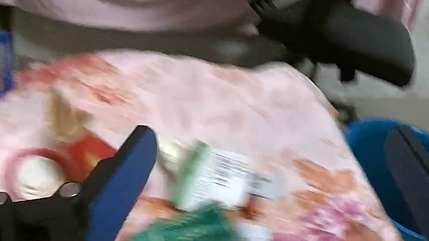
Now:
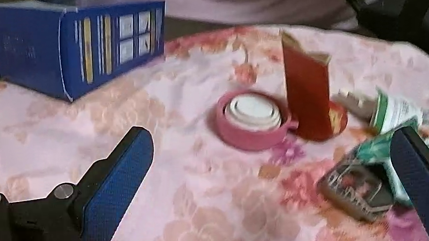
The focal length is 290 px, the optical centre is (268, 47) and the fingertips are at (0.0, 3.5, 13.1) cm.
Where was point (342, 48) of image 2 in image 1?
[186, 81]
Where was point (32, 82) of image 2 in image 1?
out of view
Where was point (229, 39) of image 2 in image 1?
[64, 76]
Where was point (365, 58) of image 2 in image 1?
[214, 93]
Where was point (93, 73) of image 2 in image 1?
out of view
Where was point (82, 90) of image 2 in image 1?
out of view
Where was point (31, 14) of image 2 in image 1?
out of view
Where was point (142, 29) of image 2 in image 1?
out of view
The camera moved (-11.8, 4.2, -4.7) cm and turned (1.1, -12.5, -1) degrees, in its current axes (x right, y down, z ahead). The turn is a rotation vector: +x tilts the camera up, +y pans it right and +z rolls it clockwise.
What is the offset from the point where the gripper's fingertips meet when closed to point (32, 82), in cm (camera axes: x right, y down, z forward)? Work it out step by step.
Same point in image 1: out of view, so can't triangulate
Estimated depth ~ 19.3 cm
Right of the camera ~ -21.0 cm
Down from the camera ~ 3.1 cm
From the fingertips = (right, down, depth) - fingertips = (-21.0, 3.1, 19.3) - (0.0, 3.5, 13.1) = (-21.0, -0.4, 6.2) cm
If I closed now, would that point be between the fingertips? no
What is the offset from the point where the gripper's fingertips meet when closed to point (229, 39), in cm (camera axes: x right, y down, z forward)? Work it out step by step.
Same point in image 1: (64, 76)
Lens distortion: too large to triangulate
Estimated depth ~ 36.0 cm
Right of the camera = (x - centre x) * depth / focal length = (229 - 268) * 36.0 / 290 = -4.8 cm
Down from the camera = (y - centre y) * depth / focal length = (39 - 47) * 36.0 / 290 = -1.0 cm
From the fingertips = (right, down, depth) - fingertips = (-4.8, -1.0, 36.0) - (0.0, 3.5, 13.1) = (-4.8, -4.5, 22.9) cm
If I closed now, would that point be between the fingertips? no
